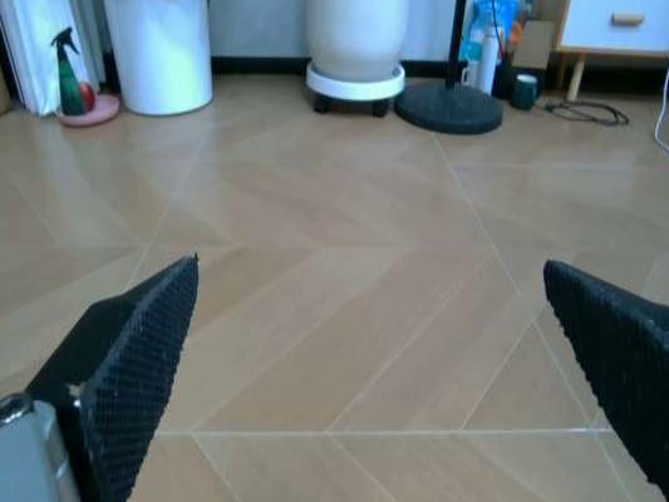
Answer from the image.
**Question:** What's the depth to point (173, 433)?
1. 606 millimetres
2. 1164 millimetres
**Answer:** 1. 606 millimetres

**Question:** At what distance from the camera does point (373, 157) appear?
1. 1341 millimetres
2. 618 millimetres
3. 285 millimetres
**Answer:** 1. 1341 millimetres

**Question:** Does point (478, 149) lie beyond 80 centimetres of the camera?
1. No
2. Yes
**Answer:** 2. Yes

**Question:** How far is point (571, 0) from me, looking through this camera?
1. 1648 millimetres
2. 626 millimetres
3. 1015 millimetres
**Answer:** 1. 1648 millimetres

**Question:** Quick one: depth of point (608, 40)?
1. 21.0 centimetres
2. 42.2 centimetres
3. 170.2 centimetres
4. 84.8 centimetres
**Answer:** 3. 170.2 centimetres

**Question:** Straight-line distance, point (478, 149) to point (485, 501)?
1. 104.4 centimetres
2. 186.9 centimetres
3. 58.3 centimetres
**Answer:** 1. 104.4 centimetres

